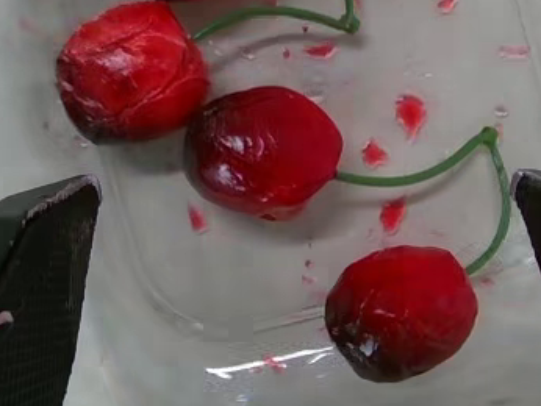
- distance camera to the spot at pixel column 27, row 113 (centimeters): 13.6
- camera depth of the spot at pixel column 326, row 288 (centimeters): 13.9
- lens-to-spot at pixel column 42, row 135 distance (centimeters): 13.7
- lens-to-spot at pixel column 211, row 333 distance (centimeters): 14.2
- the spot at pixel column 27, row 113 ↔ the spot at pixel column 326, row 288 distance (centimeters): 7.7
